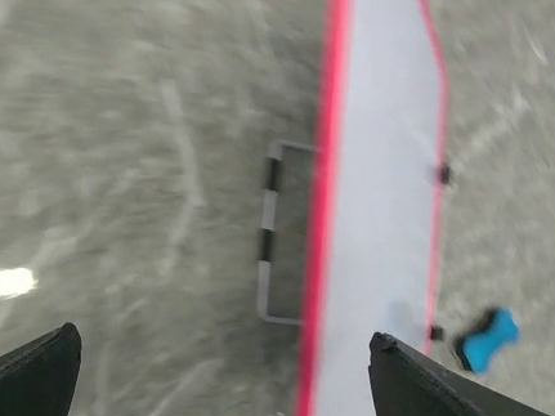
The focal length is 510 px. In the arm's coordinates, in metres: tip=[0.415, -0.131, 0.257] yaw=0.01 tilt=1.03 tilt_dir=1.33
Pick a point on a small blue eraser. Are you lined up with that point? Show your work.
Small blue eraser: pixel (497, 330)
Spot straight below the gripper: (111, 335)
Error right in the picture ≈ 0.363 m
Error up in the picture ≈ 0.007 m
Picture right, in the arm's axes = (cos(yaw), sin(yaw)) = (cos(0.01), sin(0.01)) = (1.000, 0.010)
Picture up, in the arm's axes = (-sin(yaw), cos(yaw)) = (-0.010, 1.000)
Move = error right × picture right + error up × picture up = 0.363 × (1.000, 0.010) + 0.007 × (-0.010, 1.000) = (0.363, 0.011) m
Target = tip + move = (0.415, -0.131) + (0.363, 0.011) = (0.778, -0.120) m
Distance to move = √(0.363² + 0.011²) = 0.363 m
Lined up (within 0.02 m)? 0.363 ≥ 0.02, so no
